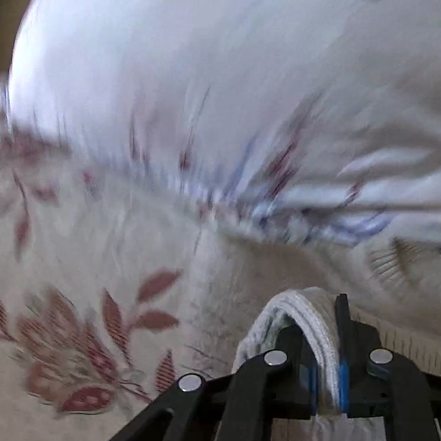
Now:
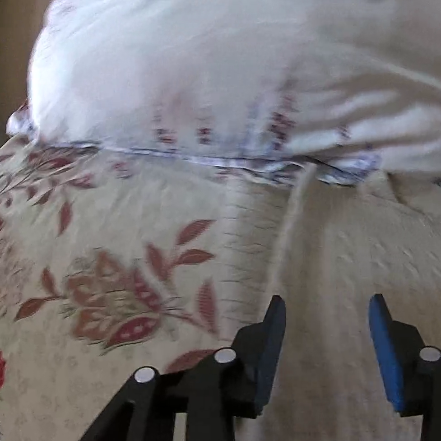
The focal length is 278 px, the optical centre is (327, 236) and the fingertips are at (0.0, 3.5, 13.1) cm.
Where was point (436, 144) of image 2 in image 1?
out of view
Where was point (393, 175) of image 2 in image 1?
[400, 240]
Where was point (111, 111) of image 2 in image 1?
[82, 112]
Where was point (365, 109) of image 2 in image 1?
[386, 167]
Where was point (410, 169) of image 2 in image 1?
[421, 237]
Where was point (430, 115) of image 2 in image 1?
out of view
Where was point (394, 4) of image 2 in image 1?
out of view
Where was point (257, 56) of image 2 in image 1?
[265, 78]
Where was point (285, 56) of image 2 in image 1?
[301, 86]
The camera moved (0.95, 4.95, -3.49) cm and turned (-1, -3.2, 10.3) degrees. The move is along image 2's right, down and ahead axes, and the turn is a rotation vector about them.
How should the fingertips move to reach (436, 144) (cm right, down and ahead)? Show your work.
Match in image 1: out of view, so can't triangulate
Estimated depth ≈ 26.3 cm
Right of the camera ≈ 11.4 cm
Down from the camera ≈ -9.6 cm
Offset = (right, down, depth) − fingertips = (11.4, -9.6, 26.3) − (0.0, 3.5, 13.1) = (11.4, -13.1, 13.2) cm
Would the fingertips close on that exact spot? no
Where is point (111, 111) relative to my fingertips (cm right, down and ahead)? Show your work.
Match in image 1: (82, 112)
Lens distortion: too large to triangulate
Estimated depth ≈ 15.7 cm
Right of the camera ≈ -17.7 cm
Down from the camera ≈ -10.2 cm
Offset = (right, down, depth) − fingertips = (-17.7, -10.2, 15.7) − (0.0, 3.5, 13.1) = (-17.7, -13.7, 2.6) cm
Would the fingertips close on that exact spot? no
